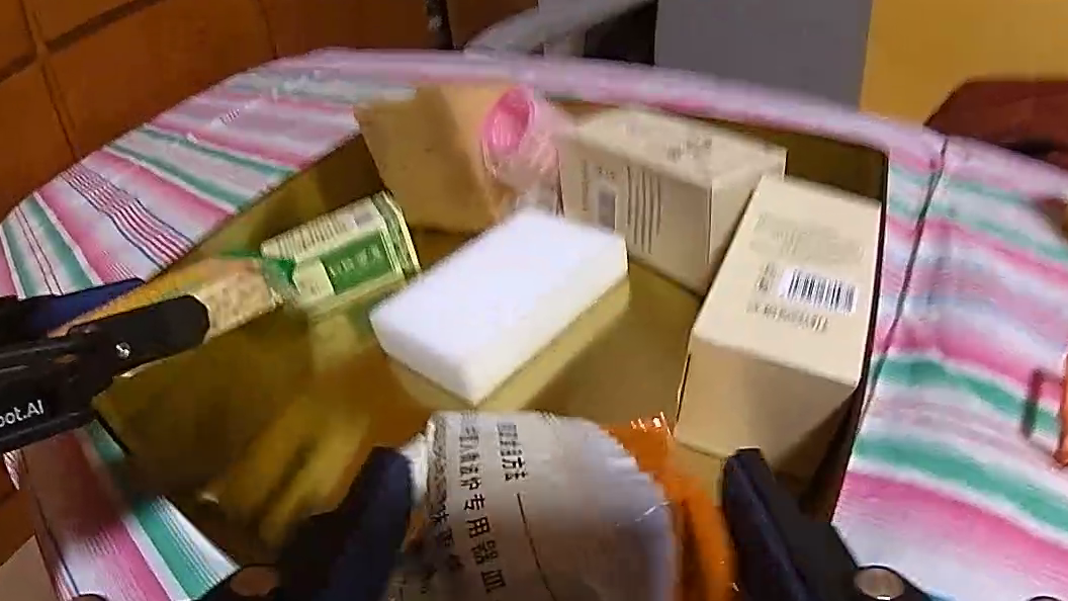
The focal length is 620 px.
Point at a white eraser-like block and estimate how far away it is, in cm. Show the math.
Pixel: (513, 288)
Edge pixels: (410, 369), (582, 224)
Apparent size = sqrt((582 - 410)**2 + (369 - 224)**2) = 225 px
Real size ~ 9.6 cm
Depth = focal length * real size / apparent size = 620 * 9.6 / 225 = 26.5 cm
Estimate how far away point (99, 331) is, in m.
0.147
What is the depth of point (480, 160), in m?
0.295
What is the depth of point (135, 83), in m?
0.738
